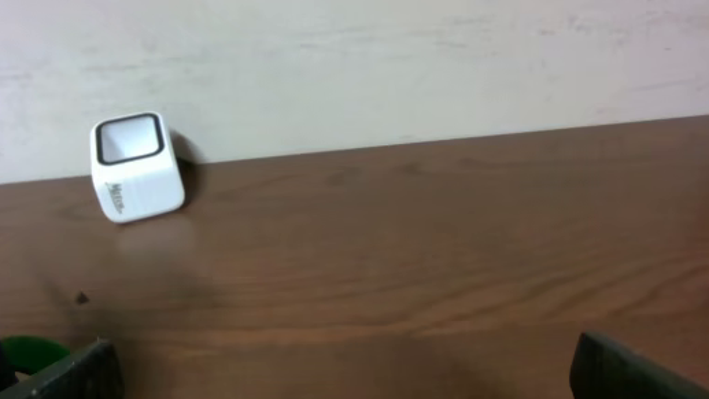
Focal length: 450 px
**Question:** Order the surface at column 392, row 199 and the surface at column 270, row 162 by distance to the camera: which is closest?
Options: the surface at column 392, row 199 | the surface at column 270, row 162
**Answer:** the surface at column 392, row 199

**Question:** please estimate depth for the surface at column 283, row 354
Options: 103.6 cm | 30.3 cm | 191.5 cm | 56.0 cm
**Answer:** 30.3 cm

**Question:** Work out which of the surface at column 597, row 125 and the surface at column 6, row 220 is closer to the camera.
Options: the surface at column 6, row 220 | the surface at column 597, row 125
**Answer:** the surface at column 6, row 220

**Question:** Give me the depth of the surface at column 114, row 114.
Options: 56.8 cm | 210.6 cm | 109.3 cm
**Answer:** 56.8 cm

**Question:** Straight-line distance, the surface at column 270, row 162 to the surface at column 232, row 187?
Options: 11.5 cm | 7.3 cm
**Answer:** 7.3 cm

